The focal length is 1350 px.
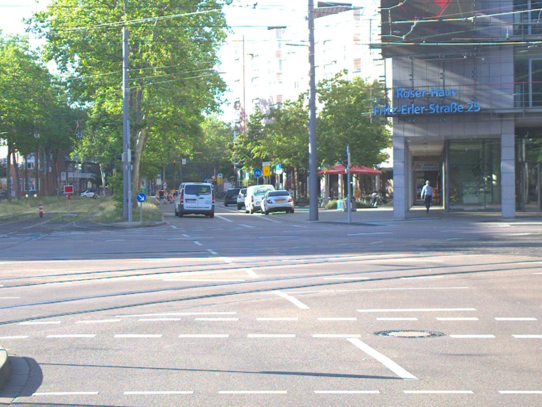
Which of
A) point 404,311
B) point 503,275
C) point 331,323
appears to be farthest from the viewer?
point 503,275

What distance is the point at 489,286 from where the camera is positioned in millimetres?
20634

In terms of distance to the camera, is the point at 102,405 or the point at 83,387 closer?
the point at 102,405

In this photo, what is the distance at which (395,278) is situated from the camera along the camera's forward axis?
23.5 meters

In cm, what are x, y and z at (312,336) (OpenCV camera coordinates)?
(43, 139, 1426)

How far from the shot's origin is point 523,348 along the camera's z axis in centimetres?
1332

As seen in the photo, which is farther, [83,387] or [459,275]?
[459,275]

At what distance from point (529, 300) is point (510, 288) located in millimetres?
2121

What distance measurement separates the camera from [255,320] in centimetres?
1611

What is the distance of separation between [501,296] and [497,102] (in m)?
45.1

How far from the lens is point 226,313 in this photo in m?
16.9

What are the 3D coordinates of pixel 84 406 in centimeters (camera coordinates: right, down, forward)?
(-134, 144, 971)

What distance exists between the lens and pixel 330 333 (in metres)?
14.7

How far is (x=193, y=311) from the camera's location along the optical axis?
1728cm

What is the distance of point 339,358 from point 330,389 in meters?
2.07

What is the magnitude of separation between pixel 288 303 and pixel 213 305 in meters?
1.02

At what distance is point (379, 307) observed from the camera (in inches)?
691

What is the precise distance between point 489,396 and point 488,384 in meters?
0.74

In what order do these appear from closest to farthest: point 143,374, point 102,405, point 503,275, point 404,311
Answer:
point 102,405, point 143,374, point 404,311, point 503,275

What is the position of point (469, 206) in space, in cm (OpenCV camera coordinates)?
(1064, 16, 7266)

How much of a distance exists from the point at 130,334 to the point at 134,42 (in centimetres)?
6509

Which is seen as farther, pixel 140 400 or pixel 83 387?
pixel 83 387

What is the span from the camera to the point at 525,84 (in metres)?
62.8
